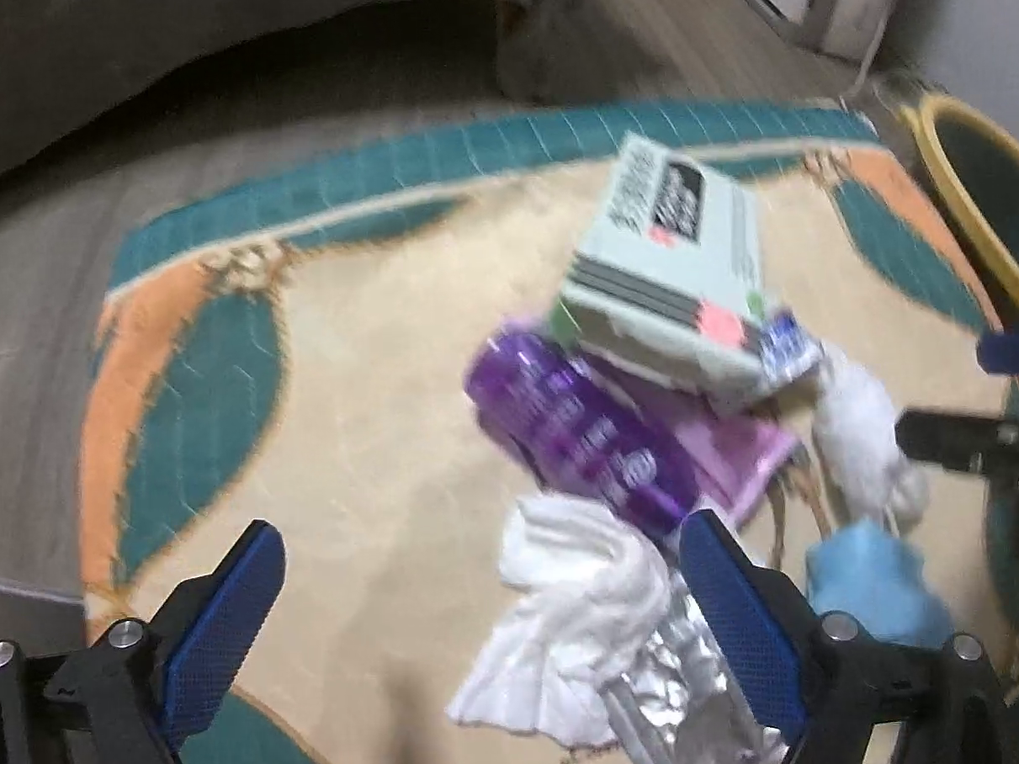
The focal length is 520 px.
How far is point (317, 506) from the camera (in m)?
0.187
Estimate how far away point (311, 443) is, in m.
0.198
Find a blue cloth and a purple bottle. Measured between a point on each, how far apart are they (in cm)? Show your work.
Blue cloth: at (864, 570), depth ≈ 13.4 cm
Purple bottle: at (579, 437), depth ≈ 16.6 cm
Offset in the image plane ≈ 11.0 cm
Depth offset = 16.6 − 13.4 = 3.2 cm
Straight-line distance = √(offset in the image plane² + depth offset²) = √(11.0² + 3.2²) = 11.5 cm
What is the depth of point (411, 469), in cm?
19.2
